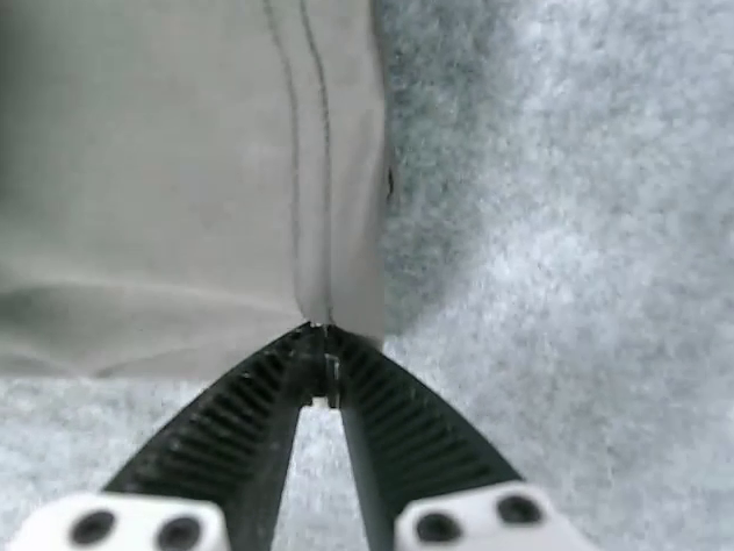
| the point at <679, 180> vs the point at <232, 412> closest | the point at <232, 412> |
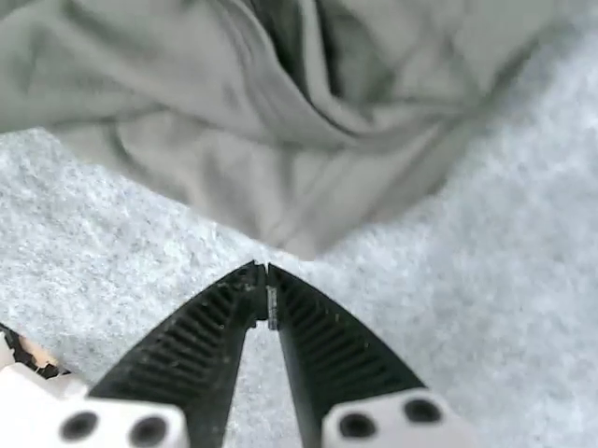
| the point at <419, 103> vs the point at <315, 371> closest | the point at <315, 371> |
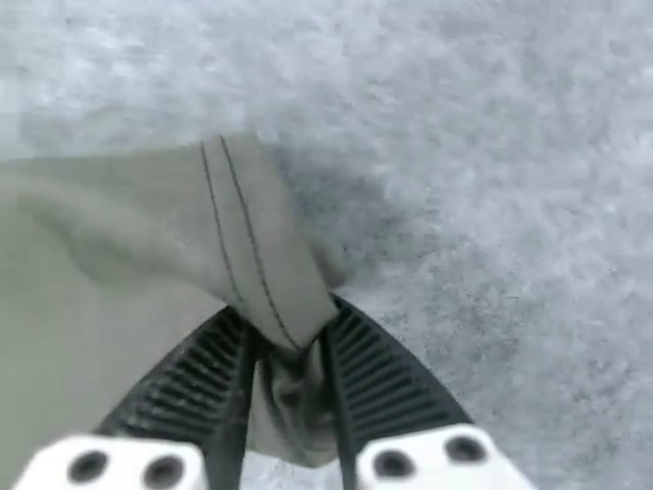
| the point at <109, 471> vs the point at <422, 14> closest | the point at <109, 471> |
